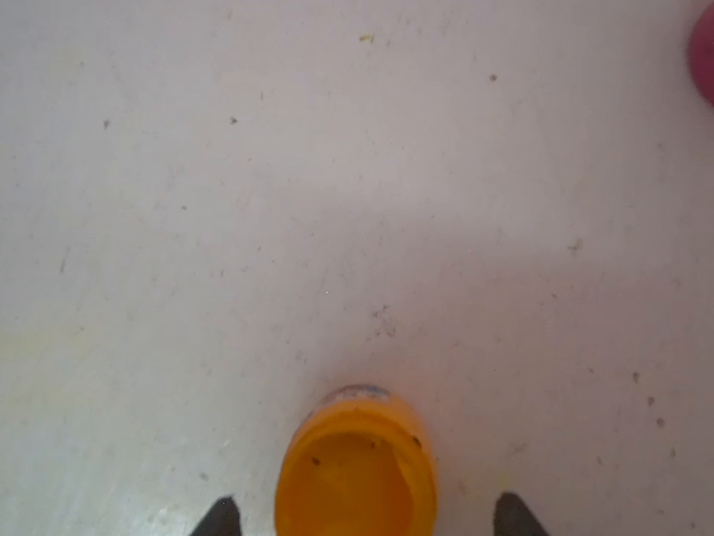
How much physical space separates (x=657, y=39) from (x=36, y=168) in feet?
0.56

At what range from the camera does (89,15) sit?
0.14 metres

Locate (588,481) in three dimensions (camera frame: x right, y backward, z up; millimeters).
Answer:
(57, -118, -48)

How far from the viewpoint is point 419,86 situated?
12.8 centimetres

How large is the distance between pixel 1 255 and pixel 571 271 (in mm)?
153

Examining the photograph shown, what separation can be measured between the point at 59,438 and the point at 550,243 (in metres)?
0.14

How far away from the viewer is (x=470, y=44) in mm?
127

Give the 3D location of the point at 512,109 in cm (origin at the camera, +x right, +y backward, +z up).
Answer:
(4.1, -12.5, 3.9)

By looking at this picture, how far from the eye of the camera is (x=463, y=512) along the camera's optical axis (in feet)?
0.40

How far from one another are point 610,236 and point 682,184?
0.88 inches

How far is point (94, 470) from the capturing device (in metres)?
0.13

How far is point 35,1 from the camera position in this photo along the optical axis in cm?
13.9

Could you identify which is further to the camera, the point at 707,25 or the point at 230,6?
the point at 230,6

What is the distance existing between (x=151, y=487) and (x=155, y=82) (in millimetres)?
102

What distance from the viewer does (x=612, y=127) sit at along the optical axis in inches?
4.81

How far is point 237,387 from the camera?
0.419ft

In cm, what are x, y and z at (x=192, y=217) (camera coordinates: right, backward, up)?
(-4.4, -13.1, 1.3)

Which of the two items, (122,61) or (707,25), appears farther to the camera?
(122,61)

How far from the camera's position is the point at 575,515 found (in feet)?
0.39

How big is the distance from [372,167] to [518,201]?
0.04 m
